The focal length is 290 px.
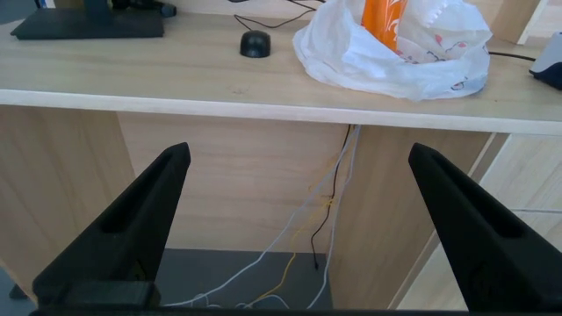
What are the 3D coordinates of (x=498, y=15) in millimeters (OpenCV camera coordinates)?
(539, -367, 699)

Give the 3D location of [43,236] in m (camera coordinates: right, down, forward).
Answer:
(-0.518, 0.158, 0.631)

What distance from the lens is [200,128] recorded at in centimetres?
88.7

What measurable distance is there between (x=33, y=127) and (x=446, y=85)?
2.370 feet

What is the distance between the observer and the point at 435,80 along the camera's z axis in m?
0.29

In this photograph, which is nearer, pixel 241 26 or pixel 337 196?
pixel 241 26

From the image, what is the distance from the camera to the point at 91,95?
324mm

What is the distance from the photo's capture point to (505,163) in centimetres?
38.9

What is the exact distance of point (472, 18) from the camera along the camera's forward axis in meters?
0.47

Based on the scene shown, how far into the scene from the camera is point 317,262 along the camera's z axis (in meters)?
1.19

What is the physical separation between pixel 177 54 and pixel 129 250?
0.44 metres

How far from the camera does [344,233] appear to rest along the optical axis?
972 millimetres

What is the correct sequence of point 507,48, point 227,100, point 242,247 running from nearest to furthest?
point 227,100 → point 507,48 → point 242,247

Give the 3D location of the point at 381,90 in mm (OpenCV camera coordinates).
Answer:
(128, -92, 359)

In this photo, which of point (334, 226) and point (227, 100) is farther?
point (334, 226)

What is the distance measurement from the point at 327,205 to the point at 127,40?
79.2cm

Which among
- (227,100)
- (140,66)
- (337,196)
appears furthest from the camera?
(337,196)

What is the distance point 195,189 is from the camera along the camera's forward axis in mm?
1044

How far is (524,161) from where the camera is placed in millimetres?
388

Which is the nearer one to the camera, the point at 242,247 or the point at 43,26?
the point at 43,26

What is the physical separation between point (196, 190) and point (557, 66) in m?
0.98

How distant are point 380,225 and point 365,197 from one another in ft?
0.35

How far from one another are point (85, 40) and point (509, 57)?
0.77 m
